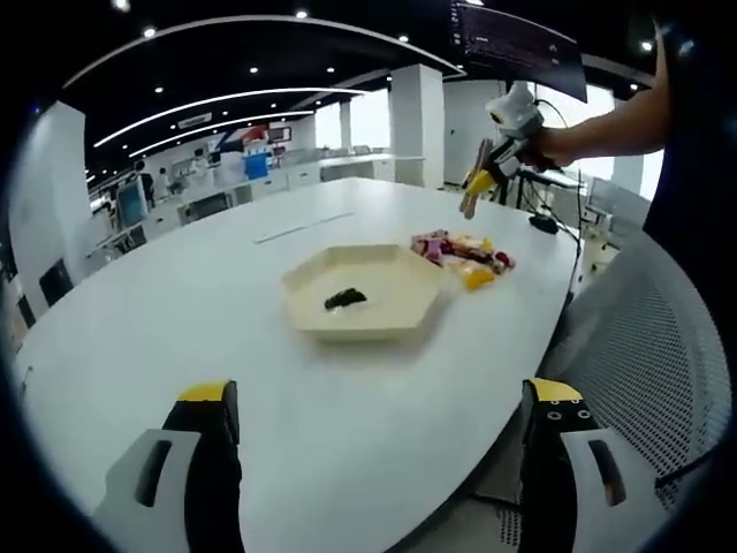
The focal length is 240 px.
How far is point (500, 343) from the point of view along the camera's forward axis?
0.242 meters

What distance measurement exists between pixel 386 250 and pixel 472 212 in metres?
0.158

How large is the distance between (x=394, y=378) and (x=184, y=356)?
10.28 inches

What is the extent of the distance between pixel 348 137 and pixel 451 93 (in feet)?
9.571

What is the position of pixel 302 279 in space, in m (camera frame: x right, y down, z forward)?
(-0.109, -0.001, 0.341)

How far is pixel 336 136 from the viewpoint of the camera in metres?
5.567

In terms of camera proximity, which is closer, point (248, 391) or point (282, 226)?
point (248, 391)

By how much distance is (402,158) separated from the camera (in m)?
3.333

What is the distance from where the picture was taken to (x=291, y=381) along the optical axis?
0.694 ft

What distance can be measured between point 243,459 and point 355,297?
9.03 inches

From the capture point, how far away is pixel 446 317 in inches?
11.32

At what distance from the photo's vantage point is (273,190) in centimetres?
221.2

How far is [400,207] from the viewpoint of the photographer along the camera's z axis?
2.347ft

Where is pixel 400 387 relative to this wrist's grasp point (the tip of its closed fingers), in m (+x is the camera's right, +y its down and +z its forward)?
(0.023, 0.048, 0.082)

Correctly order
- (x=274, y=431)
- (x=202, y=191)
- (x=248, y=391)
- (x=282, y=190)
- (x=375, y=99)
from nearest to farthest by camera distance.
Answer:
1. (x=274, y=431)
2. (x=248, y=391)
3. (x=202, y=191)
4. (x=282, y=190)
5. (x=375, y=99)

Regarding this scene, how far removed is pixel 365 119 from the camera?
5.118m

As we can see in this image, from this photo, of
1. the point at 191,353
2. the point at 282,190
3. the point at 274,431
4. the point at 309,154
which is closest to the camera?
the point at 274,431

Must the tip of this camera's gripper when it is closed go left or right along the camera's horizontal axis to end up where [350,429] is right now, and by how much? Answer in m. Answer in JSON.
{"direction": "left", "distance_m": 0.020}

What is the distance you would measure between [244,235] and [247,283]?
289 mm

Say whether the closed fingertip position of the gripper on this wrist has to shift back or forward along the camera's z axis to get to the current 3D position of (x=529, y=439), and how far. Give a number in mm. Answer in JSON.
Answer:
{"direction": "back", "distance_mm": 59}

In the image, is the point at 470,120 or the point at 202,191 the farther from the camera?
the point at 470,120

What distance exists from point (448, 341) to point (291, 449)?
19.1 centimetres

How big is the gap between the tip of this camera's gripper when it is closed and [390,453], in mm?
87

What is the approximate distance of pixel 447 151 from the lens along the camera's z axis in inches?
176.27

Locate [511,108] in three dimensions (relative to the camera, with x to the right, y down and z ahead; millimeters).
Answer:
(197, -251, 251)

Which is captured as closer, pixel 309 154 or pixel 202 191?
pixel 202 191

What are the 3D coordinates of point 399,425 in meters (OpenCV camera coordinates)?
(0.017, 0.119, 0.173)
